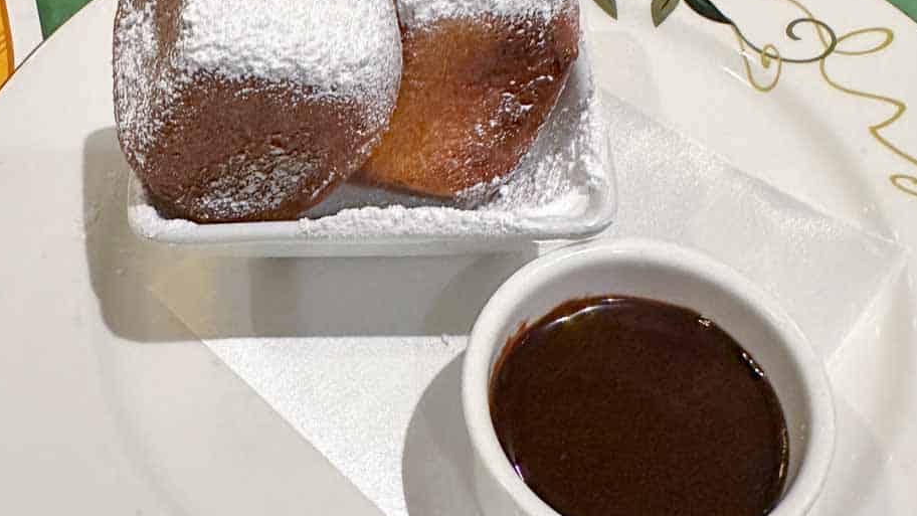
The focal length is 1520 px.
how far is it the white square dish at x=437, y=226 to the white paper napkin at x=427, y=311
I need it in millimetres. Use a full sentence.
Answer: The distance separating the white square dish at x=437, y=226 and the white paper napkin at x=427, y=311 is roughly 29 mm.
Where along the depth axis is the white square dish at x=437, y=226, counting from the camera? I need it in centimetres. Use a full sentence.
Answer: Along the camera's viewing axis, the white square dish at x=437, y=226 is 30.5 cm out.
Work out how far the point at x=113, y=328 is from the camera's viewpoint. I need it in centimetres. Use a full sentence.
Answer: The distance between the lens and the point at x=113, y=328 is 31.4 cm.
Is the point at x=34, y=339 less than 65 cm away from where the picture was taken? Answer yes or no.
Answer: Yes.
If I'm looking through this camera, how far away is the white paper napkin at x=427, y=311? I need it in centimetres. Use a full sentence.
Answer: The camera is separated from the white paper napkin at x=427, y=311 by 32.6 cm.
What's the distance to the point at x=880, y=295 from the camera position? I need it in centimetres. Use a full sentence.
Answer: The point at x=880, y=295 sits 31.9 cm from the camera.
